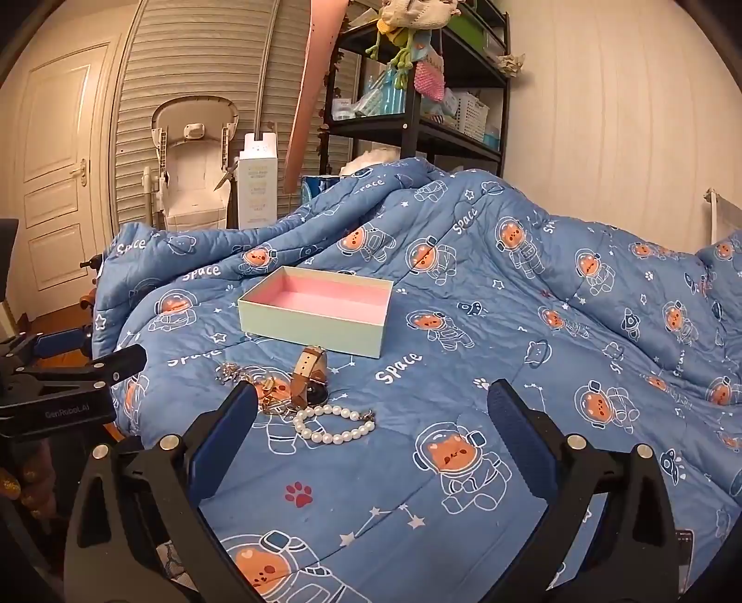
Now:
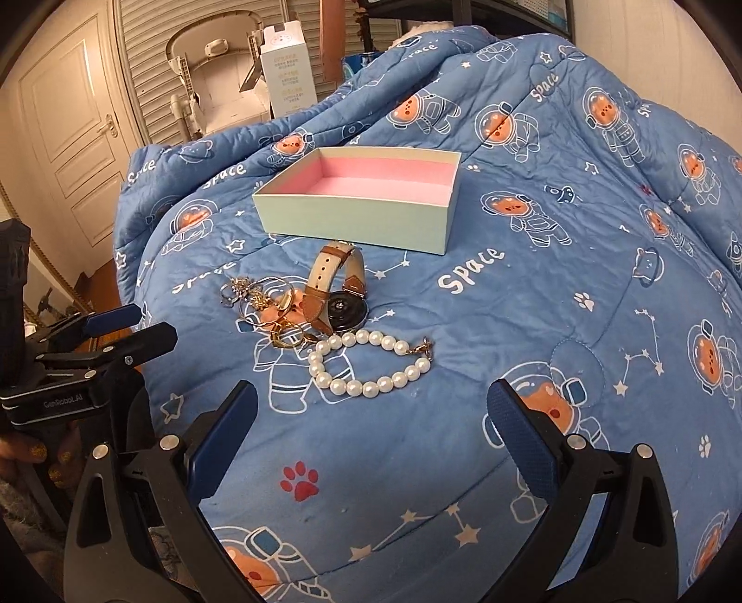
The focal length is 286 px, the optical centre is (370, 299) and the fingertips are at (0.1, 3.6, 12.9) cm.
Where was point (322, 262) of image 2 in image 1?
[304, 358]
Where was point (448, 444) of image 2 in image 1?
[393, 470]
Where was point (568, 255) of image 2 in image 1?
[471, 354]
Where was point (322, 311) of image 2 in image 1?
[303, 390]
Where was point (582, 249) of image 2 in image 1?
[483, 349]
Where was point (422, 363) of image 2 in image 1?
[369, 424]
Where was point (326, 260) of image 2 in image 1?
[307, 357]
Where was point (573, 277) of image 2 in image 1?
[474, 369]
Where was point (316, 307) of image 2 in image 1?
[300, 387]
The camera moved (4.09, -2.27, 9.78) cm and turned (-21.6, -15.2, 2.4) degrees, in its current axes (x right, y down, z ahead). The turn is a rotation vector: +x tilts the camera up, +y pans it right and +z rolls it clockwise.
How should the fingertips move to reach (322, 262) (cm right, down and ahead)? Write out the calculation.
Same point in image 1: (304, 358)
Lens distortion: small
With the camera's turn undone = (304, 358) rotated by (21.6, 15.2, -2.4) degrees = (382, 249)
Parallax in x = 382 - 322 = 60 px
Pixels from centre = 382 - 370 = 12 px
Depth = (focal length * move right - pixels from centre * move ahead) / parallax = (286 * 4.09 - 12 * 9.78) / 60 = (1169.74 - 117.36) / 60 = 1052.38 / 60 = 17.5 cm
Right of the camera = (x - centre x) * depth / focal length = (322 - 370) * 17.5 / 286 = -2.9 cm
Down from the camera = (y - centre y) * depth / focal length = (262 - 299) * 17.5 / 286 = -2.3 cm
From the fingertips = (right, down, depth) - fingertips = (-2.9, -2.3, 17.5) - (0.1, 3.6, 12.9) = (-3.0, -5.9, 4.6) cm
Would the fingertips close on that exact spot? no
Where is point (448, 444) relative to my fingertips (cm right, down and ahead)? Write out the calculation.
Same point in image 1: (393, 470)
Lens distortion: too large to triangulate
Estimated depth ~ 13.7 cm
Right of the camera ~ 4.3 cm
Down from the camera ~ 7.9 cm
From the fingertips = (right, down, depth) - fingertips = (4.3, 7.9, 13.7) - (0.1, 3.6, 12.9) = (4.2, 4.3, 0.8) cm
Would the fingertips close on that exact spot? no
